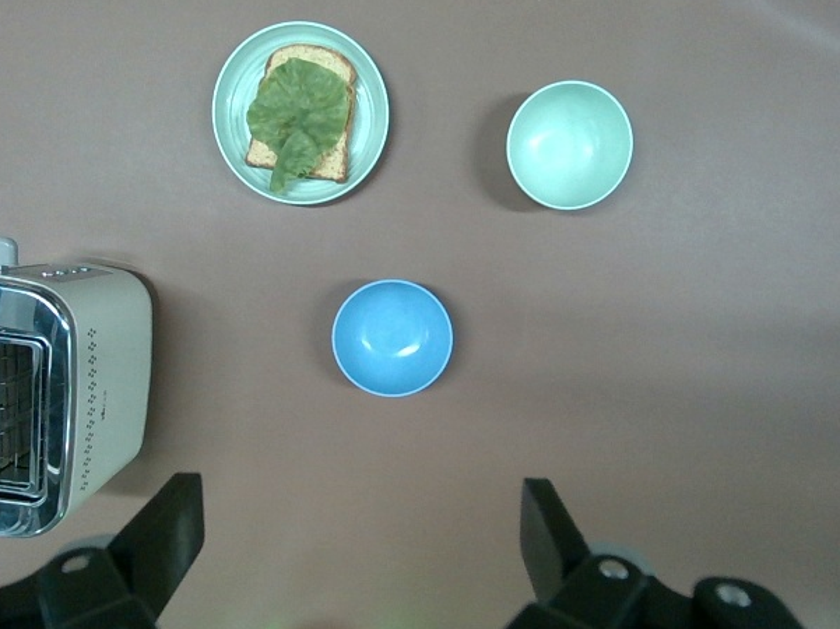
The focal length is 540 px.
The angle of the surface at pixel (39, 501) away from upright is 88°.
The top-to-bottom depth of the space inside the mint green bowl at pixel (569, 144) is 1.7in.
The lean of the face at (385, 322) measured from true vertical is 88°.
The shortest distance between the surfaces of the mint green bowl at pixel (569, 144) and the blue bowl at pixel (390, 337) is 6.1in.
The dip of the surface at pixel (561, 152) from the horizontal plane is 3°.
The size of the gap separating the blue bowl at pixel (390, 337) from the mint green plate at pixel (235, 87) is 4.1in.
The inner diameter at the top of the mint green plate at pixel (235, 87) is 7.5in.
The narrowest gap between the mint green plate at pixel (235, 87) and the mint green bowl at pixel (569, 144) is 5.2in.
